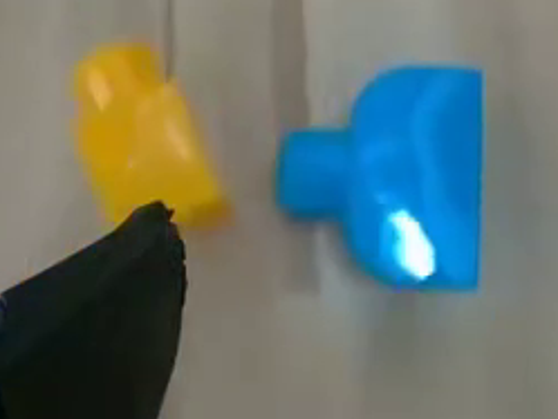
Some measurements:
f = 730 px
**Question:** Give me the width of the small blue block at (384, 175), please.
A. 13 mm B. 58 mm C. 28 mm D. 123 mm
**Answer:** B

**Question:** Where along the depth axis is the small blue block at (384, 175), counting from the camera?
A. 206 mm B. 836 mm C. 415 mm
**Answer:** A

